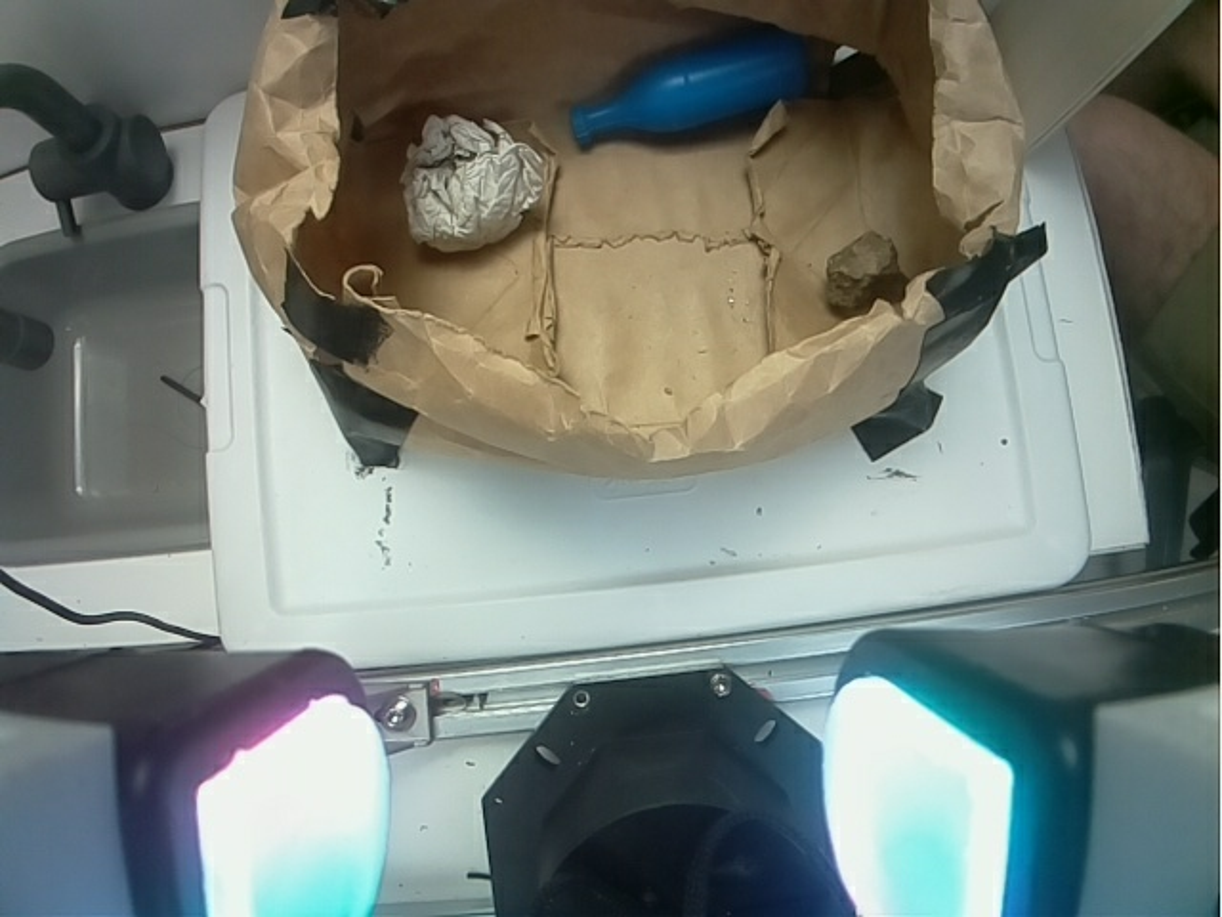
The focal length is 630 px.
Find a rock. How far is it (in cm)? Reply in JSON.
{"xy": [863, 270], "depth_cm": 26.9}
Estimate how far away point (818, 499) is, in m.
0.291
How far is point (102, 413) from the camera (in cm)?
39.4
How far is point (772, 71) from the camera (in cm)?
27.6
